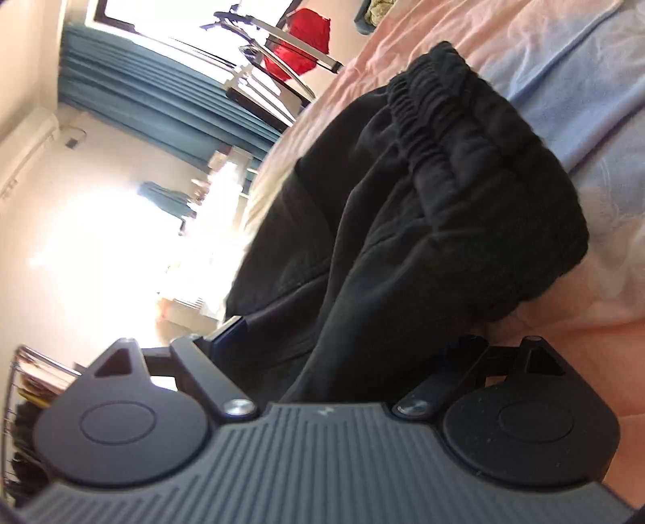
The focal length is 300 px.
Camera distance of the surface at [231, 10]? Give it in cm.

78 cm

Camera distance of the surface at [140, 144]? Give it in cm.

192 cm

Camera distance of the surface at [275, 99]? Give it in cm.

114 cm

